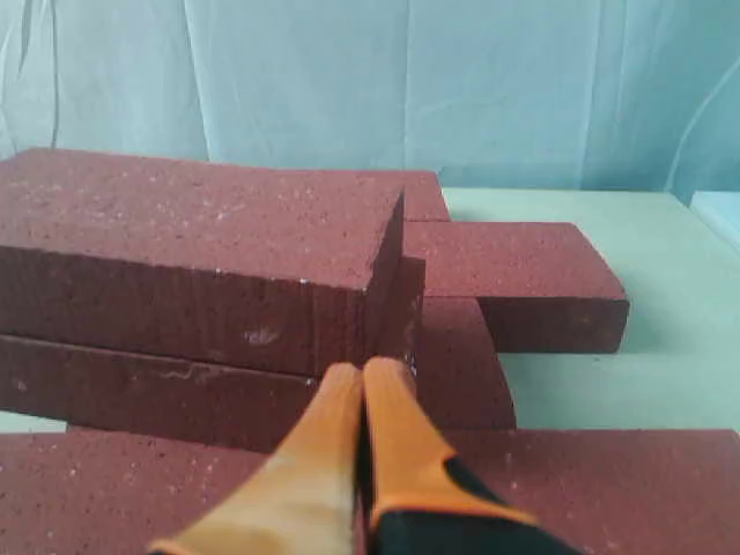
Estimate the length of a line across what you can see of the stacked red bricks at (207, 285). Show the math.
Physical size ≈ 14.9 cm
Edges: (196, 439), (216, 165)
Size in the image = √((216 − 196)² + (439 − 165)²) = 275 px
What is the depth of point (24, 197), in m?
0.286
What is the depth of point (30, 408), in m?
0.292
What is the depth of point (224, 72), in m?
0.630
